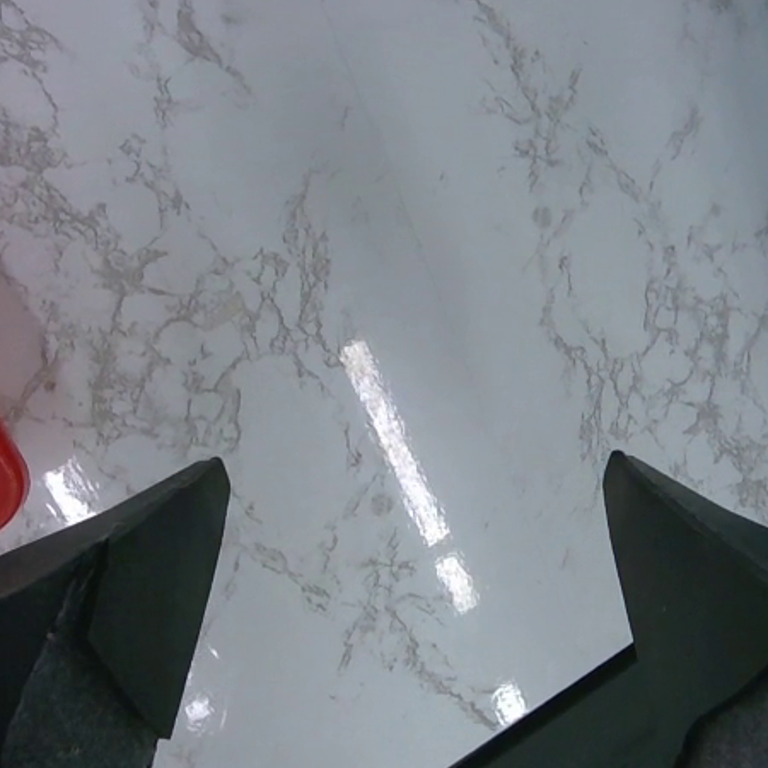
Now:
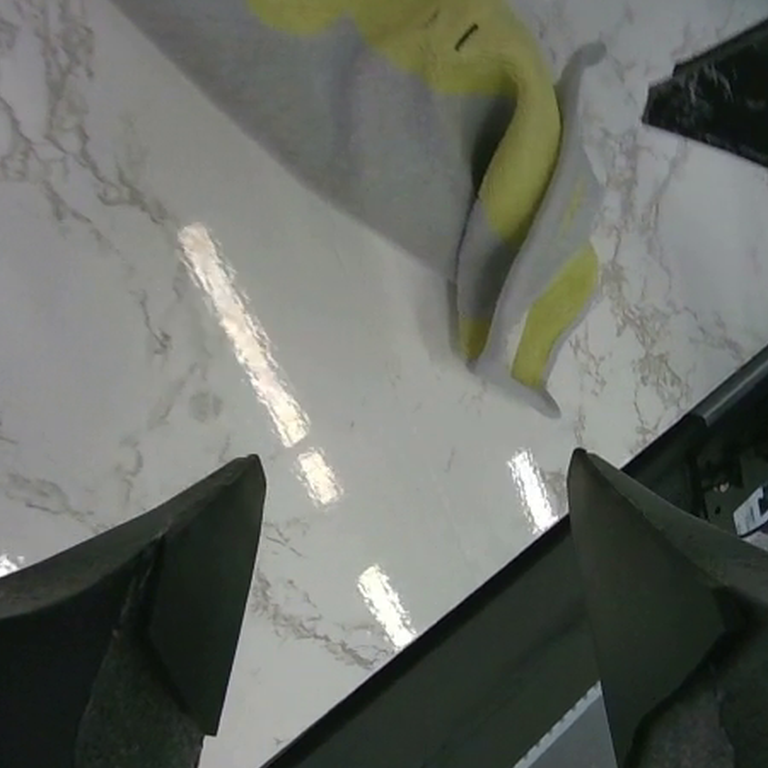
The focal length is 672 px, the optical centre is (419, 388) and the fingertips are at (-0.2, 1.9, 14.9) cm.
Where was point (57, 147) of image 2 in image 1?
[303, 332]
